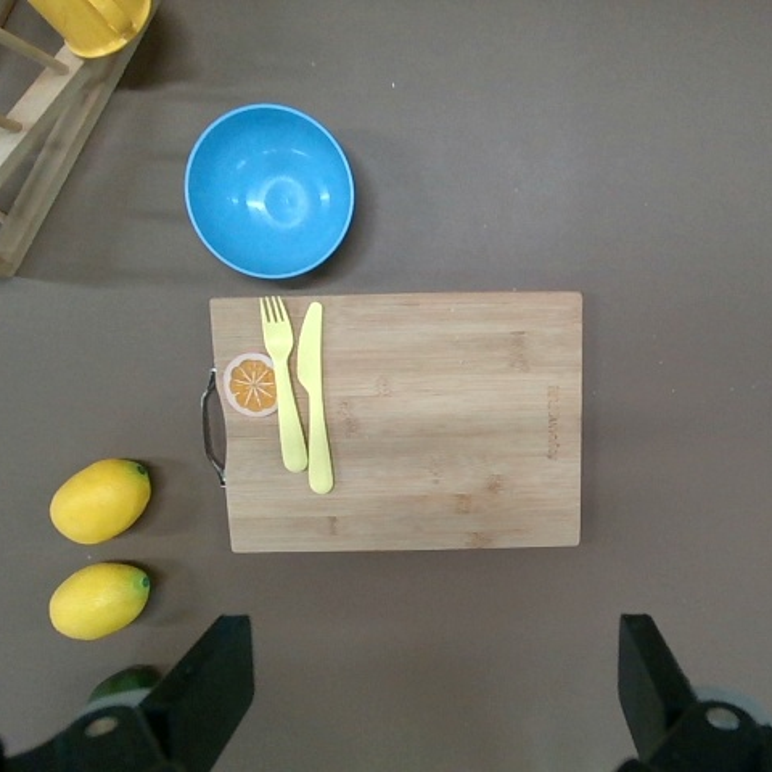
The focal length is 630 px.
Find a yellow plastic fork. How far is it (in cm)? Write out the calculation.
Position in the image: (275, 325)
Edges: (272, 296), (299, 469)
Apparent size = sqrt((299 - 272)^2 + (469 - 296)^2) = 175 px
True size: about 15.6 cm
Depth = focal length * true size / apparent size = 630 * 15.6 / 175 = 56.2 cm
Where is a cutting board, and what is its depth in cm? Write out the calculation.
Position in the image: (455, 386)
Edges: (226, 424), (580, 419)
Apparent size = sqrt((580 - 226)^2 + (424 - 419)^2) = 354 px
True size: about 32.0 cm
Depth = focal length * true size / apparent size = 630 * 32.0 / 354 = 56.9 cm
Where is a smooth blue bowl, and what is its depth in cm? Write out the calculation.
Position in the image: (269, 180)
Edges: (269, 105), (269, 277)
Apparent size = 277 - 105 = 172 px
True size: about 13.4 cm
Depth = focal length * true size / apparent size = 630 * 13.4 / 172 = 49.1 cm
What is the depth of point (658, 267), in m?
0.560
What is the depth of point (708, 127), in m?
0.541
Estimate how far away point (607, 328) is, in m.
0.567
